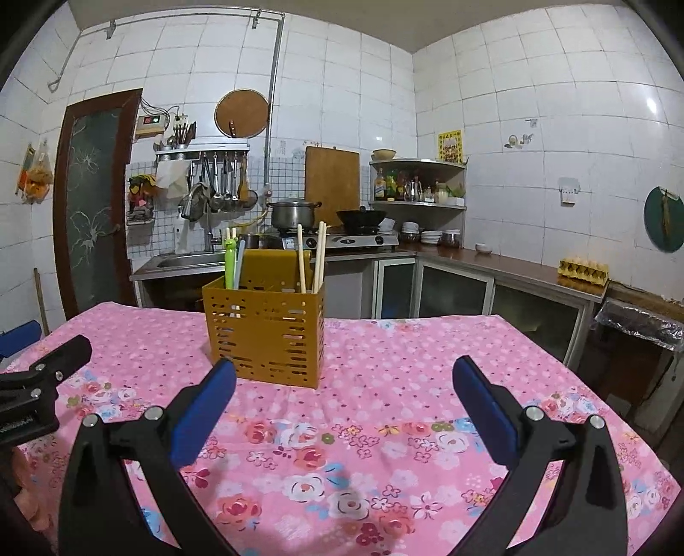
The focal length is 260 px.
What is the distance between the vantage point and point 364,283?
1473mm

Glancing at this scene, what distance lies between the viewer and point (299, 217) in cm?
135.2

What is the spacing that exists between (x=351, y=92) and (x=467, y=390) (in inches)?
86.58

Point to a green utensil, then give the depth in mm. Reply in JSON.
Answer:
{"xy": [230, 261], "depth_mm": 353}

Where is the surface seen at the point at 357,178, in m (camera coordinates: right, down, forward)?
(0.108, -0.764, 1.856)

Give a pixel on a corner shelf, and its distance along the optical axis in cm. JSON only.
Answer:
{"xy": [419, 184], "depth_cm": 177.7}

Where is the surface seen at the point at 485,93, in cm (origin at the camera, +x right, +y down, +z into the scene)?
(106.3, -139.5, 136.5)

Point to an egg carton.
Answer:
(584, 270)

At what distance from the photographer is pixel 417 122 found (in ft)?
6.679

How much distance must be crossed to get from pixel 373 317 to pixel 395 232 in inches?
32.71

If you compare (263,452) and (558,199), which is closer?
(263,452)

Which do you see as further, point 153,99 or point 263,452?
point 153,99

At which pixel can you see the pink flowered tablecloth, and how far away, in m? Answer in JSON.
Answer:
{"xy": [406, 364], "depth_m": 0.378}

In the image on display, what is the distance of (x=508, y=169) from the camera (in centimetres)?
140.7

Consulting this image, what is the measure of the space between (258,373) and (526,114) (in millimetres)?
1991

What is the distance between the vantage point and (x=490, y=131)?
56.85 inches

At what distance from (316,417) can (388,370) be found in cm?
13.6

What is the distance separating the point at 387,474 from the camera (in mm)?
190

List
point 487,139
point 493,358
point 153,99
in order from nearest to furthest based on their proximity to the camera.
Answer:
point 493,358
point 153,99
point 487,139

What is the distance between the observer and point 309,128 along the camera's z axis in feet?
5.281

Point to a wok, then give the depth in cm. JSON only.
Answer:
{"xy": [361, 216], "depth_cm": 151.4}

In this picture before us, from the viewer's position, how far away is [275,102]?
1.441m

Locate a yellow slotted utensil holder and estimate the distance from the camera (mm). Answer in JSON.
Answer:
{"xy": [265, 329], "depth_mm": 306}
